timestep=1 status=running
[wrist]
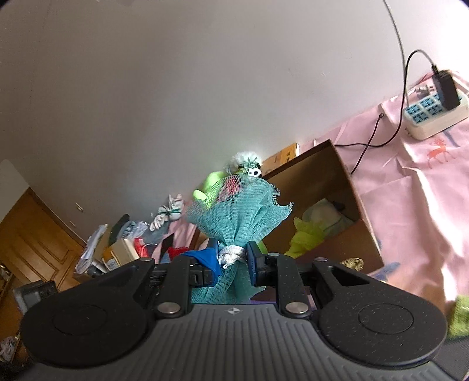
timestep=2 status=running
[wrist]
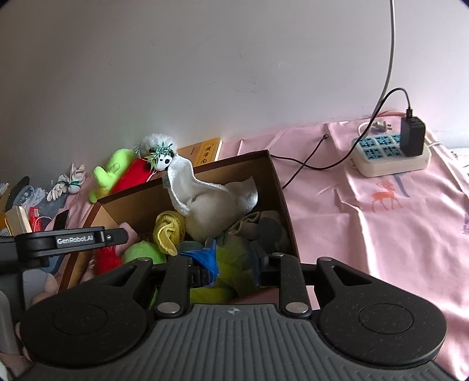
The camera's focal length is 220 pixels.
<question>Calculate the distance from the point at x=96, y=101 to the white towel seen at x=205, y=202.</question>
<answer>51.5 centimetres</answer>
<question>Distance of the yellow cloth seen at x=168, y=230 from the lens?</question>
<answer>31.0 centimetres</answer>
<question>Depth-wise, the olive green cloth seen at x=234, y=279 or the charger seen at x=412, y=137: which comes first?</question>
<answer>the olive green cloth</answer>
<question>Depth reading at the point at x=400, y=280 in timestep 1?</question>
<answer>19.7 centimetres</answer>
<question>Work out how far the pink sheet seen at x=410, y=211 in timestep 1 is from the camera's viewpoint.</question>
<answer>24.5 centimetres</answer>
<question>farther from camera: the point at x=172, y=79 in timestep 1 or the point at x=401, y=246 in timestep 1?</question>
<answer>the point at x=172, y=79 in timestep 1</answer>
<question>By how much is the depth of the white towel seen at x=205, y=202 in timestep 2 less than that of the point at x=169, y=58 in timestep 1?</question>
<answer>24.0 centimetres</answer>
